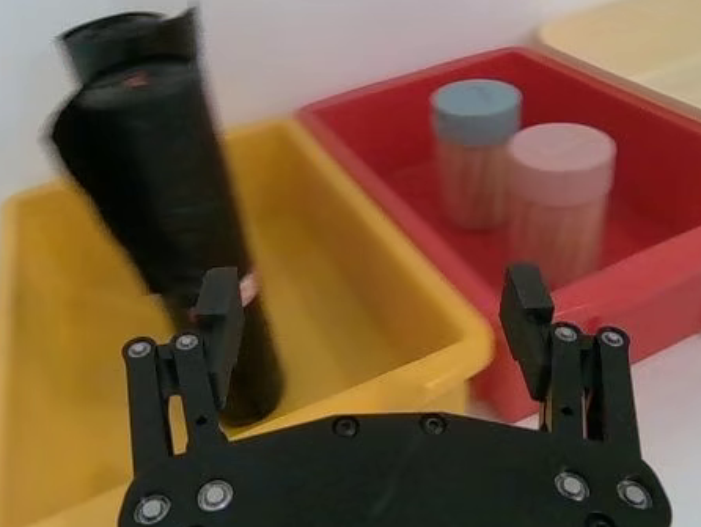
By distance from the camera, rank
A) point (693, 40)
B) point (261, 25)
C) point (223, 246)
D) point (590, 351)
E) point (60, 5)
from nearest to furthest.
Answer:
point (590, 351) < point (223, 246) < point (60, 5) < point (261, 25) < point (693, 40)

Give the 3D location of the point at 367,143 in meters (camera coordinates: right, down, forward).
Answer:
(0.011, -0.082, 0.420)

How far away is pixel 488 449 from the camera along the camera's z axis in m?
0.11

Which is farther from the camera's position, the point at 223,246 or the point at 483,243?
the point at 483,243

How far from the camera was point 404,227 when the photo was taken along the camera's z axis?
0.28 meters

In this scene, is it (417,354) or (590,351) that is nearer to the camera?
(590,351)

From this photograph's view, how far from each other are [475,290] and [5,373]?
0.610ft

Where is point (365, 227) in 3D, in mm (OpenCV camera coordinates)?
(7, -17, 288)

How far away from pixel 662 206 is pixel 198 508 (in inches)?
12.66

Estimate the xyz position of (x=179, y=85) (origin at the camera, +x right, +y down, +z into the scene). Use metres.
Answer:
(-0.055, -0.057, 0.196)

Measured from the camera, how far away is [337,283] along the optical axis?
0.36 metres

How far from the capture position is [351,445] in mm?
112

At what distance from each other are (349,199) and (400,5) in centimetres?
17.5

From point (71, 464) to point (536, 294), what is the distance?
210mm

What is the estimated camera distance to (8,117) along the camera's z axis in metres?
0.35

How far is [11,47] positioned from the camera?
32.9 centimetres

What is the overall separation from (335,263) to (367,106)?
0.11m

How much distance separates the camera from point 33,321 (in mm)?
306

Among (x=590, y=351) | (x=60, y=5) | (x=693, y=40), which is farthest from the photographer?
(x=693, y=40)

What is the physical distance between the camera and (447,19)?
41.9 cm

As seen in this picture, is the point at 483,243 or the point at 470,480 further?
the point at 483,243

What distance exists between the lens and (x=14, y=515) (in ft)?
0.67
